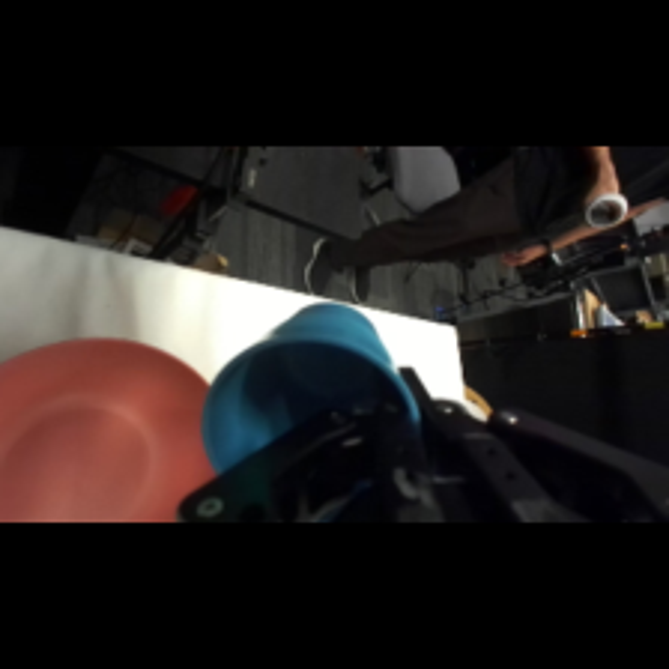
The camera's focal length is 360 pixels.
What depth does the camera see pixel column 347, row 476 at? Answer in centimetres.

11.1 cm.

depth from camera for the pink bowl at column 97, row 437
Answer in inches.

10.2 in.

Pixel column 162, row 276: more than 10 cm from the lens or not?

Yep.

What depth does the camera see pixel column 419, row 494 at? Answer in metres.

0.077 m.

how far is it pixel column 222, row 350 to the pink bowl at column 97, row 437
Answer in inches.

4.7 in.

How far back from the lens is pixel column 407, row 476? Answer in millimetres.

82 mm.

